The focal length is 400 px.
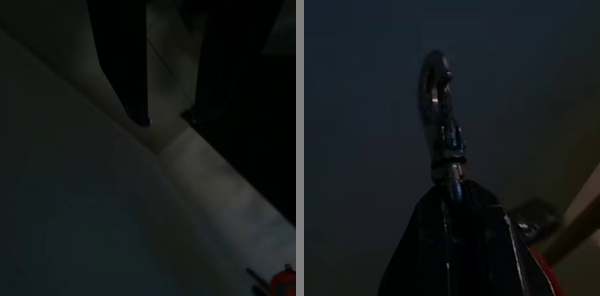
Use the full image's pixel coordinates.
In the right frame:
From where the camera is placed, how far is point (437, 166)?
10.7 cm

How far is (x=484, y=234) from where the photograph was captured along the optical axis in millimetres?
81

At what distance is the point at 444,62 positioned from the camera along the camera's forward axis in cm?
11.5

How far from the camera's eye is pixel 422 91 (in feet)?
0.38

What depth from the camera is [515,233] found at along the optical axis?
0.269ft

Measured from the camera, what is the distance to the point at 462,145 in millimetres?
111

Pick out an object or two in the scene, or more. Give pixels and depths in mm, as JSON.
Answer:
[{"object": "clasp", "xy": [437, 114], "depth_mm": 112}]

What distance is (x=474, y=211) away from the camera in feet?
0.29
